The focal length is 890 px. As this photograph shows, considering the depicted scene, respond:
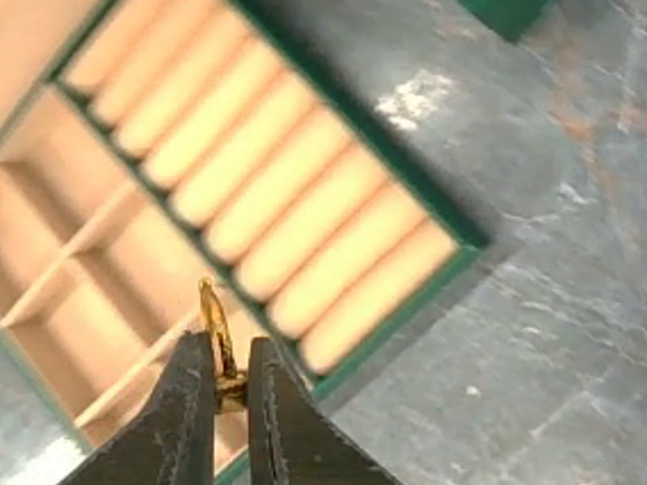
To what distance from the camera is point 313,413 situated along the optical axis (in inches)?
4.25

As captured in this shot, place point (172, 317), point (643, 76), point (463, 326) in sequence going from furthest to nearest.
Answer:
point (172, 317), point (463, 326), point (643, 76)

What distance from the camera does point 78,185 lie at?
1.081ft

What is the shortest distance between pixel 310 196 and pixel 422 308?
0.052 metres

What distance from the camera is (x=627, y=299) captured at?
27.2 centimetres

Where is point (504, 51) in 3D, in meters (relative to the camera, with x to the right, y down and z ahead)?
(0.055, -0.059, 0.279)

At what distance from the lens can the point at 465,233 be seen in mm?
270

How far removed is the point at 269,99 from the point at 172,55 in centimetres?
4.0

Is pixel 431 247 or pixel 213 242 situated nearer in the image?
pixel 431 247

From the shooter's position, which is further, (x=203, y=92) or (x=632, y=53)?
(x=203, y=92)

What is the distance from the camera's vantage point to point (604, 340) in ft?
0.902

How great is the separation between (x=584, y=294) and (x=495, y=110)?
2.45 inches

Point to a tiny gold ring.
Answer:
(219,322)

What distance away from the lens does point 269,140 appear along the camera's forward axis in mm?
288

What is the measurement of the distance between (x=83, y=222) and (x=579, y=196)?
0.579 feet

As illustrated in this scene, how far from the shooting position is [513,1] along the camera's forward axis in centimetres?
24.2

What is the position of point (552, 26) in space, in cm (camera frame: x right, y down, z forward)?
(6.8, -6.5, 27.3)

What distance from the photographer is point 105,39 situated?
307 millimetres
